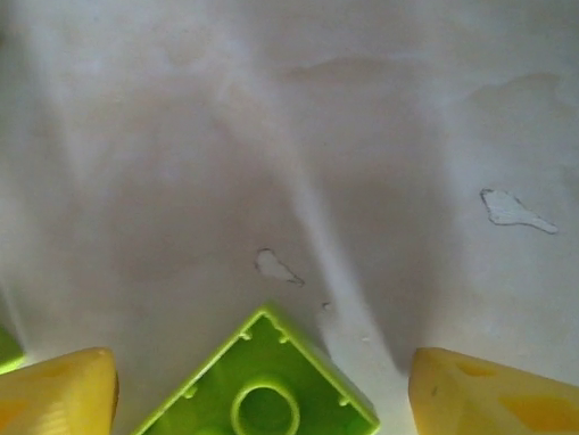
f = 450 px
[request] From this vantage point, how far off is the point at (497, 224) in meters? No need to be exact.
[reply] 0.10
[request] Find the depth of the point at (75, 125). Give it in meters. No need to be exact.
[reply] 0.10
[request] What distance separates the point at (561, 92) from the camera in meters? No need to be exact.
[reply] 0.10
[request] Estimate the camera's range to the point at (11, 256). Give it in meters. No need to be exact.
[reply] 0.11
